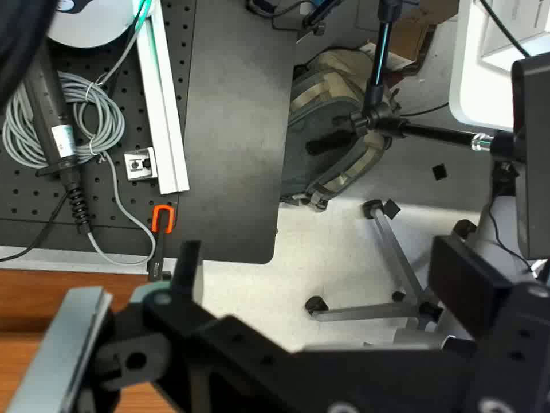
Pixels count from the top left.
From the viewpoint of this photo, the black handle at 49,105 is 47 centimetres away.
How much farther the metal rail at 161,104 is than the spot at pixel 149,338 from the camera: 43 centimetres.
Looking through the camera, the spot at pixel 158,242 is about 55 centimetres away.
The distance from the spot at pixel 247,160 to the metal rail at 161,104 is 14 centimetres.
The estimated depth of the spot at pixel 86,182 from the camera is 53 centimetres.
